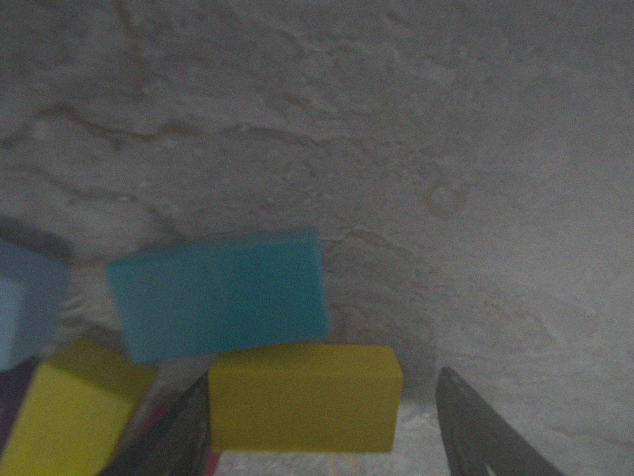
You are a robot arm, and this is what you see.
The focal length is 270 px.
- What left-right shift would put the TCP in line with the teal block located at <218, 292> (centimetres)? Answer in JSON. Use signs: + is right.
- {"right_cm": -3.3}
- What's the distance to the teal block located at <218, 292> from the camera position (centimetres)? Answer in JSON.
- {"estimate_cm": 7.7}
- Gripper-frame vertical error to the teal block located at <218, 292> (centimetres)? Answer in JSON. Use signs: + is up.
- {"up_cm": 3.9}
